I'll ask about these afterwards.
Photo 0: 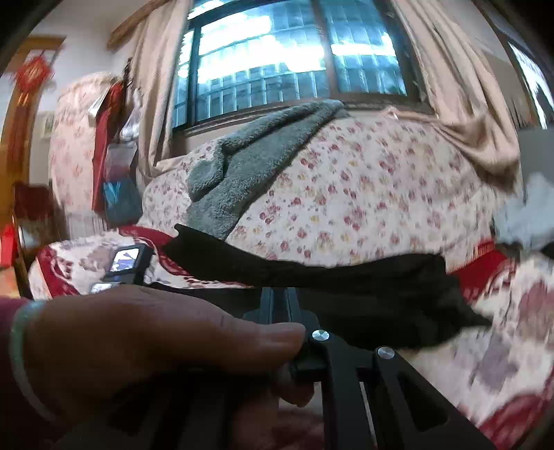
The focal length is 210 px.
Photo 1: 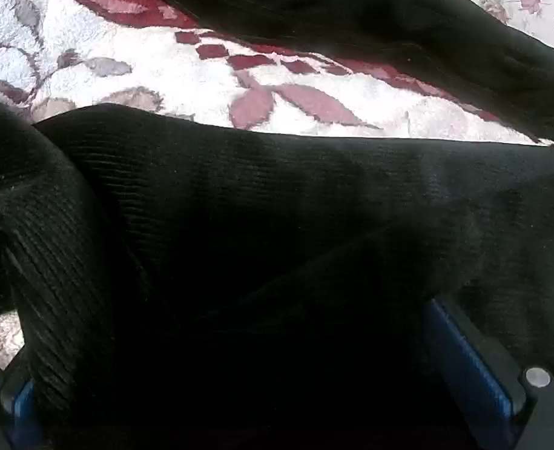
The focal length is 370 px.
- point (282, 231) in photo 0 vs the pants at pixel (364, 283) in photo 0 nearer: The pants at pixel (364, 283) in photo 0
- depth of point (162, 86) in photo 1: 193 mm
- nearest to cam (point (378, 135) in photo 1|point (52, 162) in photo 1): Point (52, 162) in photo 1
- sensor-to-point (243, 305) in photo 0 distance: 359 mm
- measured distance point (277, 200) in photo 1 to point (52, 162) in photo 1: 75 mm
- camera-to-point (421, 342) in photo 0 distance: 207 mm
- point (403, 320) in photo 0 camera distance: 257 mm
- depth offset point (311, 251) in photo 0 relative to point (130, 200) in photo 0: -389 mm
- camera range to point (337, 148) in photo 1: 144 mm
